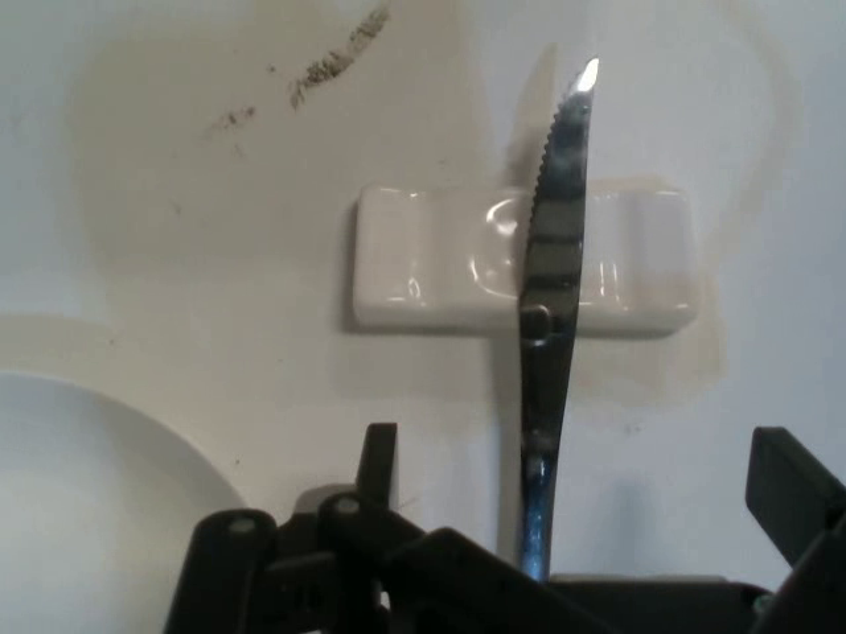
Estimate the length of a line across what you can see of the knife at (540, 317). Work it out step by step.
Actual size ≈ 1.6 cm
Opposite edges: (519, 316), (576, 320)
Apparent size = sqrt((576 - 519)^2 + (320 - 316)^2) = 57 px
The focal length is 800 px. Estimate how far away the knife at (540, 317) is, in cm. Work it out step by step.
Distance from the camera = focal length * actual size / apparent size = 800 * 1.6 / 57 = 22.5 cm
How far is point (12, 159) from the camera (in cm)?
24.3
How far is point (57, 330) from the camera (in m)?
0.233
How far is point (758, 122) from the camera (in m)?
0.251
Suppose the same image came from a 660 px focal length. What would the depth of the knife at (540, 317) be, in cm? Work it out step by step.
Distance from the camera = focal length * actual size / apparent size = 660 * 1.6 / 57 = 18.5 cm
